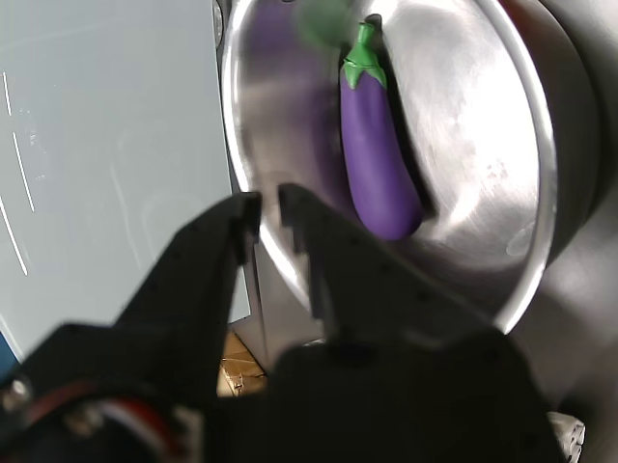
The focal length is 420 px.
| nearer of pixel (x=266, y=137) and pixel (x=73, y=83) | pixel (x=266, y=137) |
| depth of pixel (x=53, y=45) | 360 mm |
| pixel (x=203, y=74) camera distance | 469 mm |
| measured depth of pixel (x=98, y=230) | 474 mm |
| direct distance pixel (x=118, y=160)–pixel (x=203, y=74) | 147 mm |
| estimated depth of pixel (x=118, y=160) | 457 mm |
| pixel (x=56, y=264) depth | 458 mm |
